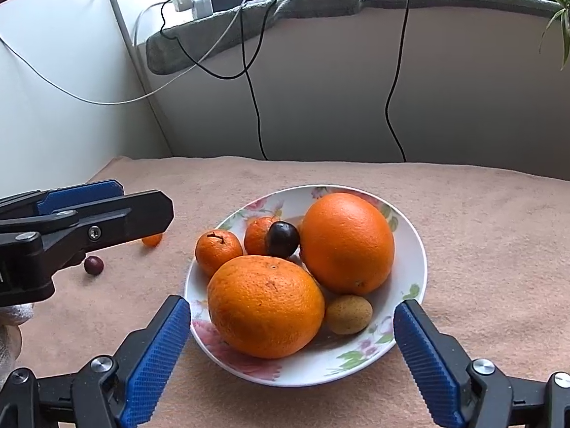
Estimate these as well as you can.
Looking at the small brown fruit, how wide is it, in cm? -> The width of the small brown fruit is 3.0 centimetres.
Compare the small brown fruit with the dark red cherry: which one is closer to the camera? -> Of the dark red cherry and the small brown fruit, the one nearer the lens is the small brown fruit.
how far apart the small brown fruit at (348, 313) and the dark red cherry at (92, 264)
[cm] -> The distance of the small brown fruit from the dark red cherry is about 28.8 centimetres.
